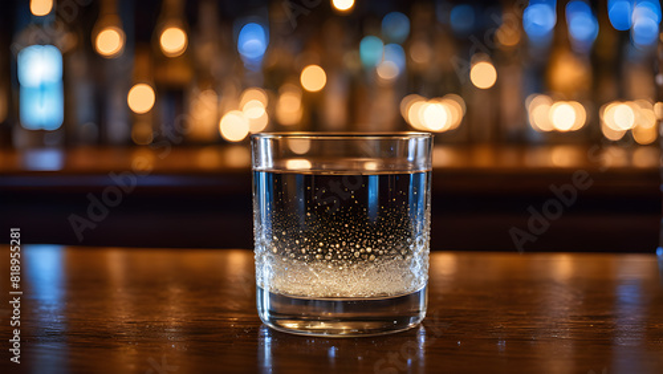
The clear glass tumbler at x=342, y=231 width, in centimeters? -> 7.9cm
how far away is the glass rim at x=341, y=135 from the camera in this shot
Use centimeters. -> 52.2cm
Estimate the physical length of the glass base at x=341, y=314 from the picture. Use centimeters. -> 7.5cm
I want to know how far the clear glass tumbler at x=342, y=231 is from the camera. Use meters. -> 0.514m
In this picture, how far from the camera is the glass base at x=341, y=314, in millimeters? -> 511mm
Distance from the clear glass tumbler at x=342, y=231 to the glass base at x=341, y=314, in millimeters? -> 38mm
